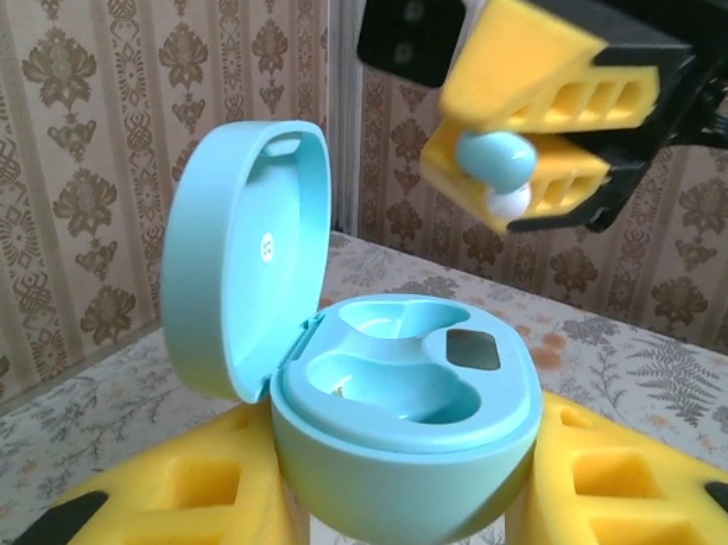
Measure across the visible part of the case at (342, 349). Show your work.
Actual span ≈ 6.5 cm
Edges: (180, 182), (501, 512)
Apparent span = sqrt((501 - 180)^2 + (512 - 182)^2) = 460 px
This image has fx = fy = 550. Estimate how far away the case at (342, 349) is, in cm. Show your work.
Distance from the camera = focal length * actual span / apparent span = 550 * 6.5 / 460 = 7.8 cm
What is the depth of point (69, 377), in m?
0.564
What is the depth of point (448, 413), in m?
0.084
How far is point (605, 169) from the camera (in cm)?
16.9
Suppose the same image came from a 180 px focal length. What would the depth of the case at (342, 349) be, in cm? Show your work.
Distance from the camera = focal length * actual span / apparent span = 180 * 6.5 / 460 = 2.5 cm
